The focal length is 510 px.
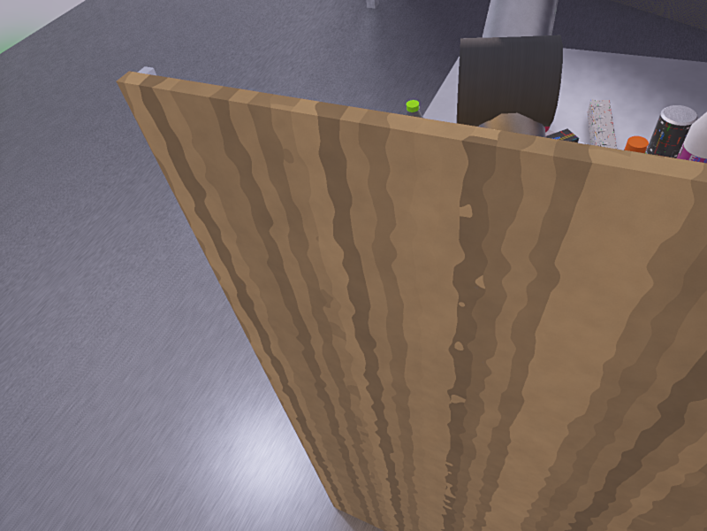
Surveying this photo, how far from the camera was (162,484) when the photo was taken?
1.779 metres

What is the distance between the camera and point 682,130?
1.130 meters

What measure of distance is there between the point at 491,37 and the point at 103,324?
219.6 cm

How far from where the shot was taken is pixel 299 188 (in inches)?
20.57

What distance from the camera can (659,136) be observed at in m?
1.168

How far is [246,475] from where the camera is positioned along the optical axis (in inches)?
69.46

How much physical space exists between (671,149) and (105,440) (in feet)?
6.633

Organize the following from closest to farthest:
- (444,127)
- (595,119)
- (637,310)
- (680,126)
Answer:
(444,127) → (637,310) → (680,126) → (595,119)

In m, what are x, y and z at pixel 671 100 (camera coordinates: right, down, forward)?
(0.835, -0.433, 1.350)

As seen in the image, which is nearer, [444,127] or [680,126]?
[444,127]

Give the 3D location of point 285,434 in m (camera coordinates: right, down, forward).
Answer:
(-0.242, 0.606, 1.841)

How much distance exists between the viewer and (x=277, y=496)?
1707mm

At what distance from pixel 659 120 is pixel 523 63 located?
84.6cm

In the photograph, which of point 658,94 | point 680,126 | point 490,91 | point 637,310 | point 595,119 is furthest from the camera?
point 658,94

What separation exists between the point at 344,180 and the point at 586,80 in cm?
125.7

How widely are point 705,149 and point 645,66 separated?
62.2 cm

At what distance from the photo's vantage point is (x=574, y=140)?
4.062 feet

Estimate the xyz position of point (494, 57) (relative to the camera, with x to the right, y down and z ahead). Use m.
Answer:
(0.140, -0.206, 0.511)

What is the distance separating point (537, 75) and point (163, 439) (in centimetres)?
183.2

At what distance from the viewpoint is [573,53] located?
1550 millimetres

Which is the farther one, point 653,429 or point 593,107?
point 593,107

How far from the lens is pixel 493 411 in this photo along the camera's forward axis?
703 millimetres

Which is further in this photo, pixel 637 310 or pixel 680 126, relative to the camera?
pixel 680 126
